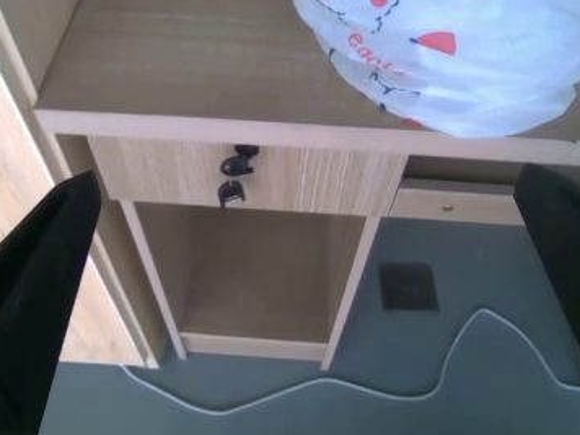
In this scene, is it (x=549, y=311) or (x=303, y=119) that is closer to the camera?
(x=303, y=119)

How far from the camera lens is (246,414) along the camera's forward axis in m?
1.00

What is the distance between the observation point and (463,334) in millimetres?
1127

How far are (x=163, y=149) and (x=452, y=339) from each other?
0.83 m

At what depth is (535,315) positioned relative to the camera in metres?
1.16

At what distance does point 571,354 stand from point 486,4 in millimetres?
978

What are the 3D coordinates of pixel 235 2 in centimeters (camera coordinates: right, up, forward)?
(-5.3, 21.0, 52.7)

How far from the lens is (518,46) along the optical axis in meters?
0.37

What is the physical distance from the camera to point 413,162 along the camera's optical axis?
0.54 meters

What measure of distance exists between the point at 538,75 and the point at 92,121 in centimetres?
34.4

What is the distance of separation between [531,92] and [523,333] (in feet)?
2.83

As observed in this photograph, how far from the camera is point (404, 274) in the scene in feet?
3.90

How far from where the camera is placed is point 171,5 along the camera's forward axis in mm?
519

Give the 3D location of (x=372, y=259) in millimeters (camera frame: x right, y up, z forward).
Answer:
(181, -96, 1208)

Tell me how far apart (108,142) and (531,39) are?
1.148 feet

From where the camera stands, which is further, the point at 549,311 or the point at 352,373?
the point at 549,311

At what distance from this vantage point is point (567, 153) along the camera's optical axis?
1.530ft

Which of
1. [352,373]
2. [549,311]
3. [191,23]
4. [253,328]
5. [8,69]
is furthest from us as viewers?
[549,311]

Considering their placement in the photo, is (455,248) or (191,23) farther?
(455,248)

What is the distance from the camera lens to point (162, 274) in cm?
76.7

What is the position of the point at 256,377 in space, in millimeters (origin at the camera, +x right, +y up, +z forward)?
(-64, -309, 1043)

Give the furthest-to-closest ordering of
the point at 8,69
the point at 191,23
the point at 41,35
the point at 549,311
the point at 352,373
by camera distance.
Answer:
the point at 549,311
the point at 352,373
the point at 191,23
the point at 41,35
the point at 8,69

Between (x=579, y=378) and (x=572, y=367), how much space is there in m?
0.02
